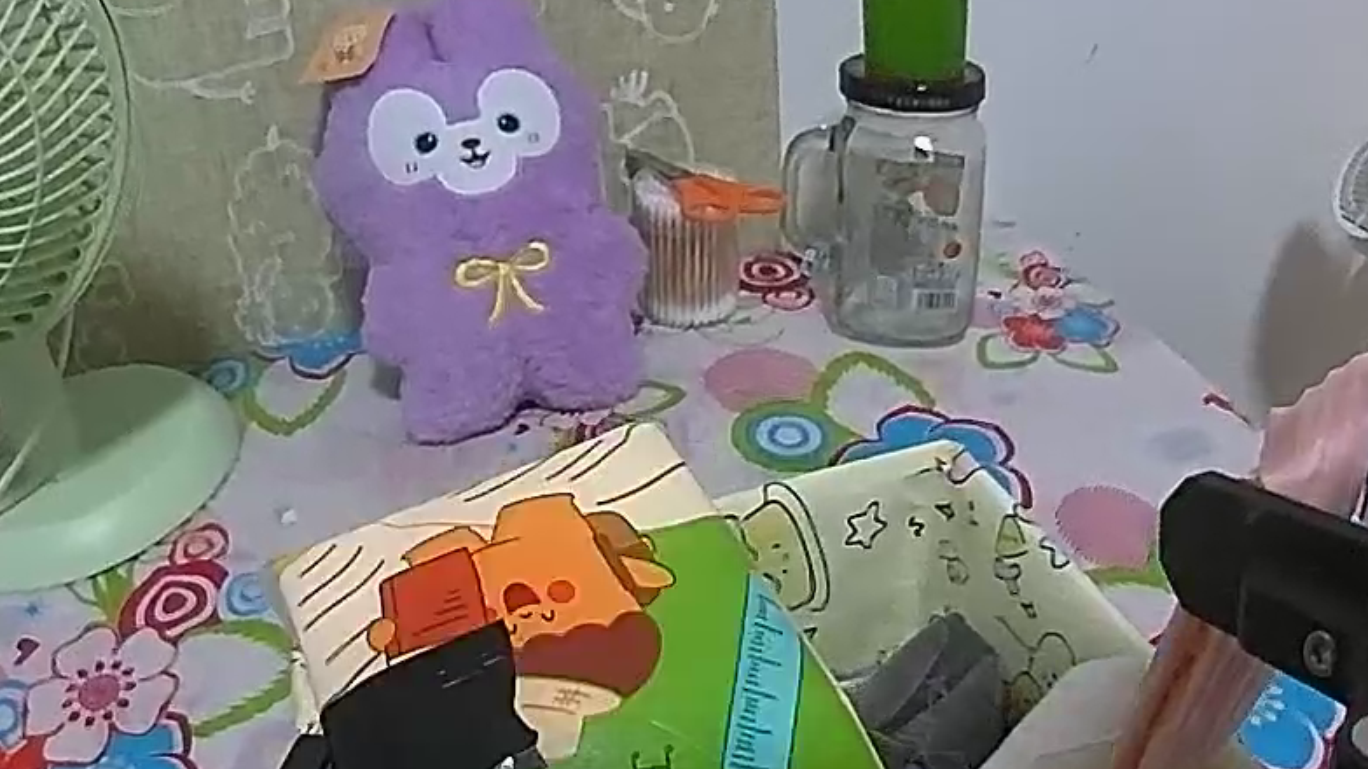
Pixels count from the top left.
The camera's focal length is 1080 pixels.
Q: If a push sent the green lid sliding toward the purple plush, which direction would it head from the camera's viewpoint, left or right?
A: left
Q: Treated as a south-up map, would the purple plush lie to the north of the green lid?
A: yes
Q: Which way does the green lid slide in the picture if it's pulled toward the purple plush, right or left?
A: left
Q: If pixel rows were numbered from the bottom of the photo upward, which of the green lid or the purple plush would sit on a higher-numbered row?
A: the green lid
